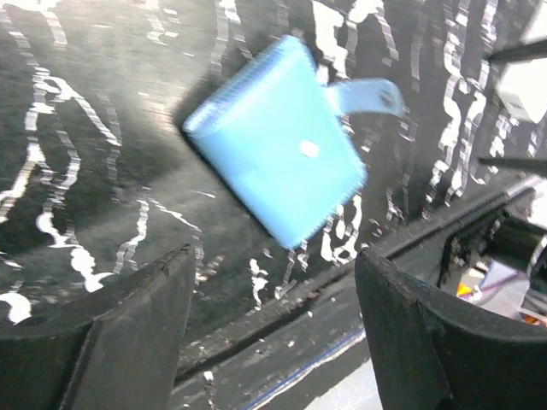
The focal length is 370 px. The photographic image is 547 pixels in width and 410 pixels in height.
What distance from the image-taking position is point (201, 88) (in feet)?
0.608

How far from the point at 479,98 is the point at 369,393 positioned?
13.78 inches

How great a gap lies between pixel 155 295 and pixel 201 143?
0.096 meters

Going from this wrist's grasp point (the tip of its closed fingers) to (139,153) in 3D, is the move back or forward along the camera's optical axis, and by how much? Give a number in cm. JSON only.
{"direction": "forward", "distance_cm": 3.0}

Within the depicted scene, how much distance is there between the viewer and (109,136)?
169 mm

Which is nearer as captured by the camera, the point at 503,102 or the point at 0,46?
the point at 0,46

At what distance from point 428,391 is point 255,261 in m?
0.180

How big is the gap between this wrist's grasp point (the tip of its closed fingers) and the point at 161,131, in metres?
0.084

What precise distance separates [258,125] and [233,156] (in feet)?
0.066

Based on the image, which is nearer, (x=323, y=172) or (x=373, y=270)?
(x=373, y=270)

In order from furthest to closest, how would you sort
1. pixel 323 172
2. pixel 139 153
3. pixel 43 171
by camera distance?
pixel 323 172
pixel 139 153
pixel 43 171

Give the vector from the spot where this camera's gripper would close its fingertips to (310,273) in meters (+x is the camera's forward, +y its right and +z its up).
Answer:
(0.142, 0.029, -0.035)

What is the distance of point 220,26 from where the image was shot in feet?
0.590

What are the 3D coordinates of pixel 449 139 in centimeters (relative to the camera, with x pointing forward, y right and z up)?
(33.8, 16.2, 6.0)

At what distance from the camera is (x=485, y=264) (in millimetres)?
488

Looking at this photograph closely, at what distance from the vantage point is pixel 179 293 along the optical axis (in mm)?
127

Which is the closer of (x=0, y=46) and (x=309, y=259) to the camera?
(x=0, y=46)

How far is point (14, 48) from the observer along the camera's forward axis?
0.453 feet

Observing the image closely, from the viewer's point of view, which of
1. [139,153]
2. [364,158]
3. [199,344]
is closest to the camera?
[139,153]

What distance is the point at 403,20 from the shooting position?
0.249m

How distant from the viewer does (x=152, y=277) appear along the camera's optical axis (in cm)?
10.5

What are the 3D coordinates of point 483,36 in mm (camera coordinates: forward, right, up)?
(310, 179, 144)

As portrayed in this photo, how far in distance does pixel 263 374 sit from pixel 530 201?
1.477ft

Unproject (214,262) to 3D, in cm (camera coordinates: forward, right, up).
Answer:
(23.0, -3.7, -3.6)

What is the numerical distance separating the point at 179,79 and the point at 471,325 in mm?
160

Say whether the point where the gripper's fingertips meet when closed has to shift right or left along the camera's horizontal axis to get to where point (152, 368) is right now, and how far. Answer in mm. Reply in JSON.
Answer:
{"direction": "left", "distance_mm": 33}

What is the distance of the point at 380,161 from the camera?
29.0 centimetres
